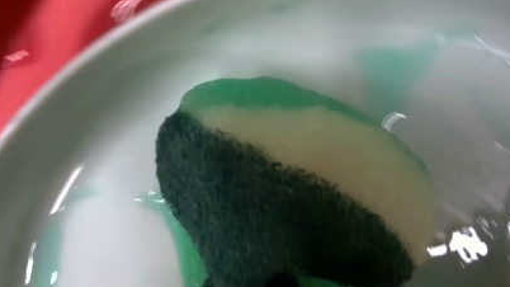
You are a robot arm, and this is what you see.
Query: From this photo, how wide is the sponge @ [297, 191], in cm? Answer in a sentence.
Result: Width-wise, the sponge @ [297, 191] comes in at 4.1 centimetres.
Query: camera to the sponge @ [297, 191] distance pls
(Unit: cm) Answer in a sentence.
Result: In this image, the depth of the sponge @ [297, 191] is roughly 7.9 centimetres.
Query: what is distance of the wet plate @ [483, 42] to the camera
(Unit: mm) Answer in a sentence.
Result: The wet plate @ [483, 42] appears at a camera distance of 87 millimetres.
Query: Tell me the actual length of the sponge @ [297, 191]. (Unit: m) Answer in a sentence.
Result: Taking its longest dimension, the sponge @ [297, 191] measures about 0.058 metres.
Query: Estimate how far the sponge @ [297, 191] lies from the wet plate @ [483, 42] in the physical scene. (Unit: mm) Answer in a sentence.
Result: The real-world distance between the wet plate @ [483, 42] and the sponge @ [297, 191] is approximately 52 millimetres.
